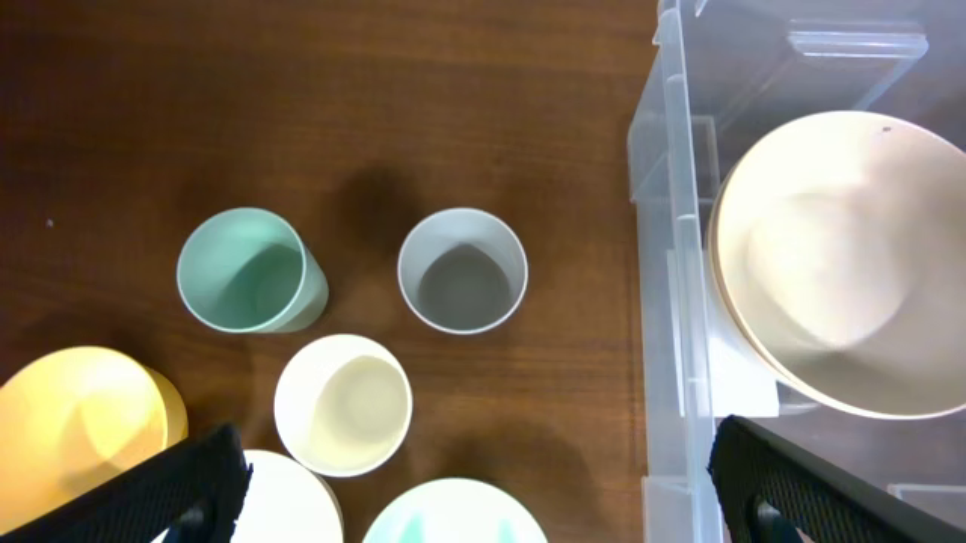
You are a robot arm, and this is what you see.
How far ahead of the fingertips, along the gripper's axis, is the pale yellow cup near 92,409 in centimeters? No need to be exact. Tell me briefly.
Still 20 cm.
left or right of the gripper, the pale yellow cup near 92,409? Tell me briefly.
left
Is 50 cm more than the distance from the fingertips to the green cup near 252,285? Write 1 for yes and 0 for no.
1
How far should you strafe to line up with the white cup near 461,270 in centimeters? No need to be exact. Tell me briefly.
2 cm to the left, approximately.
How far ahead of your fingertips is the white cup near 461,270, counting only the way the gripper faces in centimeters? No need to be exact. Tell me briefly.
About 27 cm along the axis.
